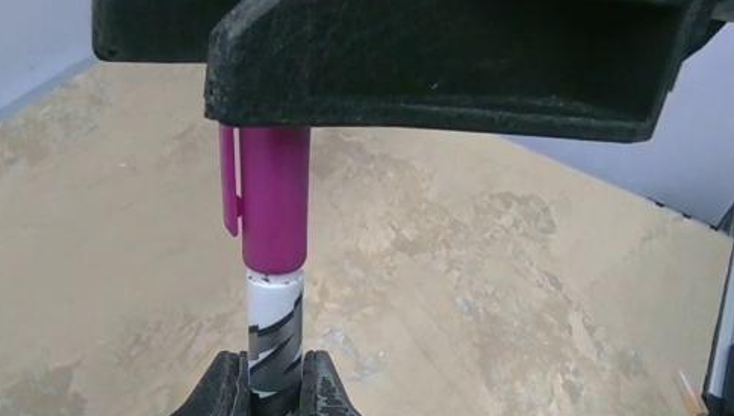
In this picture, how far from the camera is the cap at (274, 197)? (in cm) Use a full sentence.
Looking through the camera, the cap at (274, 197) is about 10.0 cm away.

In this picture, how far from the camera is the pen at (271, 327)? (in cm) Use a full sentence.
Looking through the camera, the pen at (271, 327) is about 10.8 cm away.

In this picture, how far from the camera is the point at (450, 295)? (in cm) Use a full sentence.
Looking through the camera, the point at (450, 295) is about 58.0 cm away.

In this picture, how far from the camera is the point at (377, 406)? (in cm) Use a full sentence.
Looking through the camera, the point at (377, 406) is about 49.0 cm away.

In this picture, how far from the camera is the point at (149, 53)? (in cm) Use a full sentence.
Looking through the camera, the point at (149, 53) is about 11.6 cm away.

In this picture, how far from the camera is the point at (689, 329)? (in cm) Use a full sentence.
Looking through the camera, the point at (689, 329) is about 59.9 cm away.

